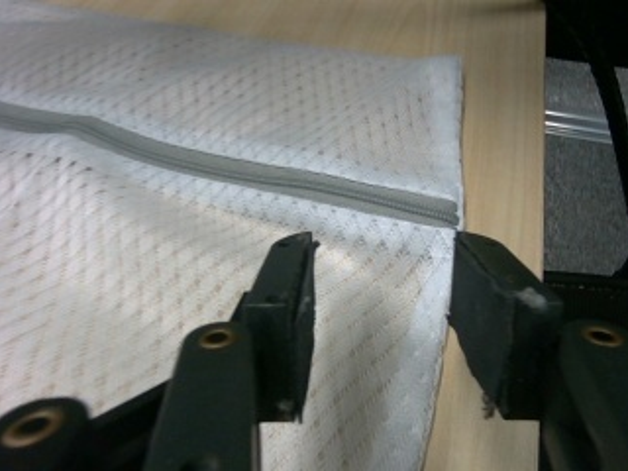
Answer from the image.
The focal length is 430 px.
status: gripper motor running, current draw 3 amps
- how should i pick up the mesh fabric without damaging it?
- pinch it gently by a fold or the hemmed edge so the mesh doesn't snag or tear.
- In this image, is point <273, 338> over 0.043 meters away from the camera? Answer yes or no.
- Yes
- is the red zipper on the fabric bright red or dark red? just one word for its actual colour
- grey
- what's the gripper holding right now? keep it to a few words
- nothing, its jaws are open
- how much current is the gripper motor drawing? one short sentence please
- the gripper motor is drawing 3 amps.
